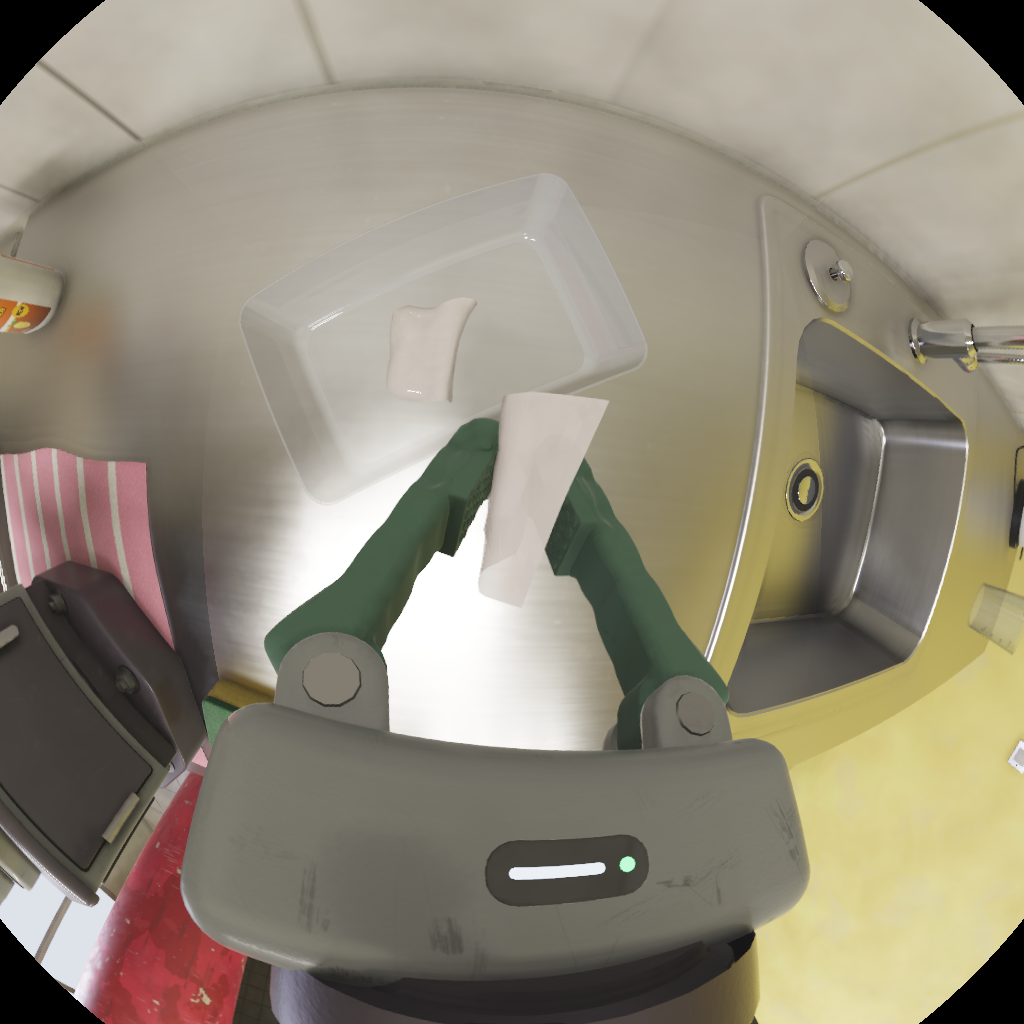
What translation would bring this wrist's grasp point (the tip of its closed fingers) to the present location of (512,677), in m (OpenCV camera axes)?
(0.000, 0.133, 0.126)

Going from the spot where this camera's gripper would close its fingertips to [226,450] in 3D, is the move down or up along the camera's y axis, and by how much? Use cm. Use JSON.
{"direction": "up", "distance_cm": 2.2}

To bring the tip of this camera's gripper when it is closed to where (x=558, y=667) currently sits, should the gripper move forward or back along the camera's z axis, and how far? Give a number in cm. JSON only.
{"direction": "forward", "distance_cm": 12.8}

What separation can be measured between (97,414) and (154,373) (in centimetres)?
7.8

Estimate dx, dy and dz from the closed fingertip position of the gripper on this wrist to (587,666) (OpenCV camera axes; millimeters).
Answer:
(54, 128, 131)

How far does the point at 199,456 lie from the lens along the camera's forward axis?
202 mm

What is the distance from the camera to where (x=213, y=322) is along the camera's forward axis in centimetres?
18.4

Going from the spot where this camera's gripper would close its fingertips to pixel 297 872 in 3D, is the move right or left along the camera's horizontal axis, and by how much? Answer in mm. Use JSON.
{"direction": "left", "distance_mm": 22}

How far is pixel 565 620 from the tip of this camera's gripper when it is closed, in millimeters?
154

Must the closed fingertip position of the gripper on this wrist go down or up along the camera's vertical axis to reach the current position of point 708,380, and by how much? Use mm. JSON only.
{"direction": "up", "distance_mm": 71}

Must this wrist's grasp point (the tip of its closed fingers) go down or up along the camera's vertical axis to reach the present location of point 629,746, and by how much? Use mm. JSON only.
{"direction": "down", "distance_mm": 64}

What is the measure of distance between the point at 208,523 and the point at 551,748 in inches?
12.17

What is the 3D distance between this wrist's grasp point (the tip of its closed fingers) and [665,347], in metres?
0.16

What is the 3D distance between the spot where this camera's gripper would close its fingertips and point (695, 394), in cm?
16.6

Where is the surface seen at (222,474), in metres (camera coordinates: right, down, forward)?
(-0.188, -0.024, 0.207)

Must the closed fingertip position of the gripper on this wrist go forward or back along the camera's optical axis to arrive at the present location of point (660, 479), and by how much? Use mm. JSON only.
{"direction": "forward", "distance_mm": 107}

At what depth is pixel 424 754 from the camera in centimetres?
3.8

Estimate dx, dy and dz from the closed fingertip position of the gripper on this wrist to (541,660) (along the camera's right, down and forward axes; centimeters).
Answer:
(2.0, 12.0, 12.5)

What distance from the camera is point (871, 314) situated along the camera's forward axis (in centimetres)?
23.1

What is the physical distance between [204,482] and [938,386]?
0.74 metres
